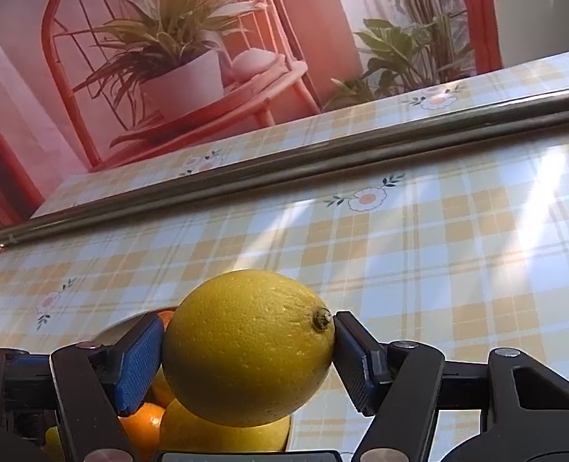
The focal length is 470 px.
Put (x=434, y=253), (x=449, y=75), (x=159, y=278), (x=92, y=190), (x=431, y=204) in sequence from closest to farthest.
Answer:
(x=434, y=253) < (x=431, y=204) < (x=159, y=278) < (x=92, y=190) < (x=449, y=75)

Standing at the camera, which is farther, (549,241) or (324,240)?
(324,240)

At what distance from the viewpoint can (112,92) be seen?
721mm

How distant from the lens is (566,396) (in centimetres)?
7.1

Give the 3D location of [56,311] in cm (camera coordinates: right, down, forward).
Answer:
(-21.9, 8.0, 41.1)

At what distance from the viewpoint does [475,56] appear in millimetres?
951

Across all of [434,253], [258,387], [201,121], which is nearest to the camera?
[258,387]

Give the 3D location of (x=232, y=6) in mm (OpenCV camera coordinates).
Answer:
(-84, -380, 728)

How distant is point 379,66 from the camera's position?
35.06 inches

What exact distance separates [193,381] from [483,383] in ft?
0.242

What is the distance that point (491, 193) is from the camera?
31.9 cm

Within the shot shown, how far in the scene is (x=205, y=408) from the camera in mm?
122

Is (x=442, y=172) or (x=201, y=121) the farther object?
(x=201, y=121)

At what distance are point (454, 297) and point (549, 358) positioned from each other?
73mm

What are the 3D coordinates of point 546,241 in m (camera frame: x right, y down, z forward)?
(0.166, 0.008, 0.264)

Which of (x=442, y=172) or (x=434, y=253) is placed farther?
(x=442, y=172)

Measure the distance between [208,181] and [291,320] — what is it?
0.341m

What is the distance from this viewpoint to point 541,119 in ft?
1.110

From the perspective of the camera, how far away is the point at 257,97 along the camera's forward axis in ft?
2.675

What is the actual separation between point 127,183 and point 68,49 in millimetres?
274

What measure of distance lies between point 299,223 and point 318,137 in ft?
0.468

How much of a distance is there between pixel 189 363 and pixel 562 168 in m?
0.309

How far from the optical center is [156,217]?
48.2cm
